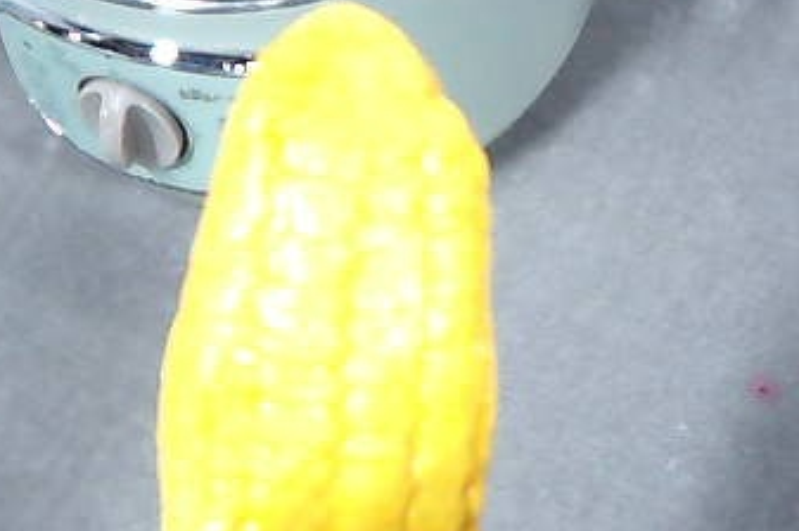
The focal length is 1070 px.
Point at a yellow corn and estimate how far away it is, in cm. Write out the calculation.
Position in the image: (326, 378)
Edge pixels: (161, 474), (483, 491)
Size in the image = √((483 - 161)² + (491 - 474)²) = 322 px
True size ≈ 3.4 cm
Distance = focal length × true size / size in the image = 1070 × 3.4 / 322 = 11.3 cm
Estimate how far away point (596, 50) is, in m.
0.455
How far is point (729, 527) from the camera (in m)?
0.374
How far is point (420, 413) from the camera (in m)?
0.106
